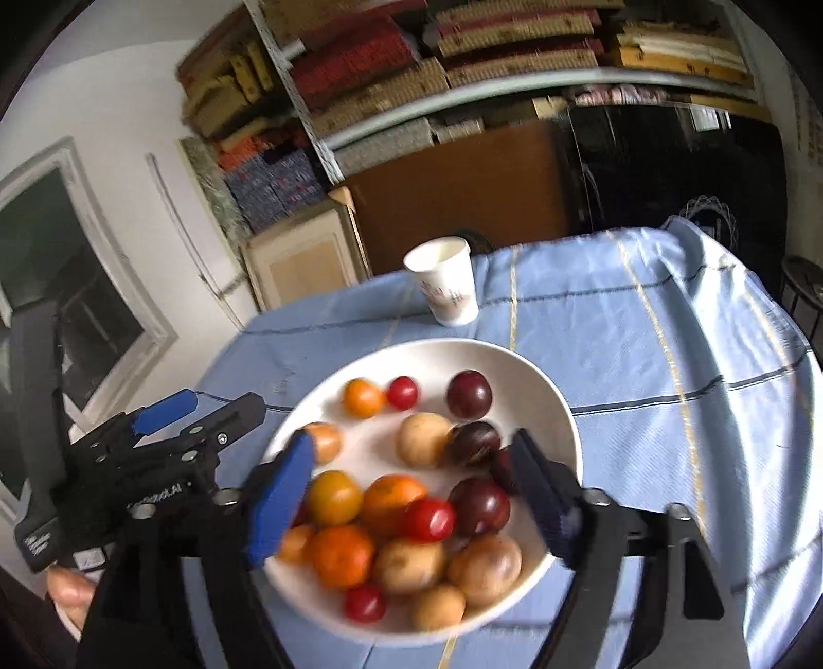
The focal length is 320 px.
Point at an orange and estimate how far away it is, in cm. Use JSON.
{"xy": [341, 553], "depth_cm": 16.1}
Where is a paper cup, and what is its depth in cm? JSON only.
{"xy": [447, 303], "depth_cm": 35.3}
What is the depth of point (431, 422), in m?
0.231
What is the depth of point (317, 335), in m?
0.478
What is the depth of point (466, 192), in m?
1.028
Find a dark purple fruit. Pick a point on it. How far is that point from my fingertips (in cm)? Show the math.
Where the fingertips would meet: at (416, 438), depth ≈ 12.9 cm
Dark purple fruit: at (469, 391), depth ≈ 24.0 cm
Forward = object depth − fingertip depth = 24.0 − 12.9 = 11.1 cm
Right of the fingertips ≈ 4.2 cm
Down from the fingertips ≈ -0.6 cm
Distance = √(forward² + right² + down²) = √(11.1² + 4.2² + (-0.6)²) = 11.9 cm
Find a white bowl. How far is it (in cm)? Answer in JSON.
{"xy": [527, 400], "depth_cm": 23.2}
